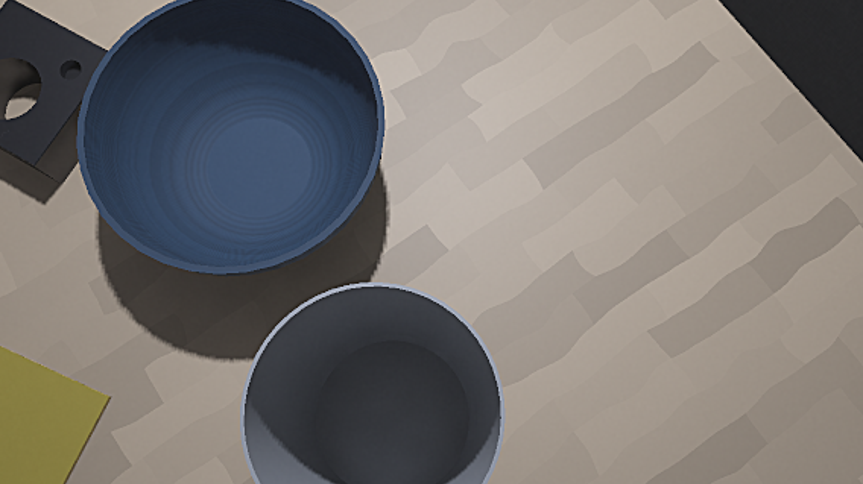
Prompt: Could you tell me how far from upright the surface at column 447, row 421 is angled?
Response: Around 90 degrees

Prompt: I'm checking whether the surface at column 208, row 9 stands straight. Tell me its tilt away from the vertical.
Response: Around 8 degrees

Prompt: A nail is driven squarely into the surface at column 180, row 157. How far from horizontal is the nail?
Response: Around 51 degrees

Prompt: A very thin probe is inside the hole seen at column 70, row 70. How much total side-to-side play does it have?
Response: Around 0.011 m

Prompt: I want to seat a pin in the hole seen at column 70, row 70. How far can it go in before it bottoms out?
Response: Around 0.006 m

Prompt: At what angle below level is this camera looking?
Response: Around 76 degrees

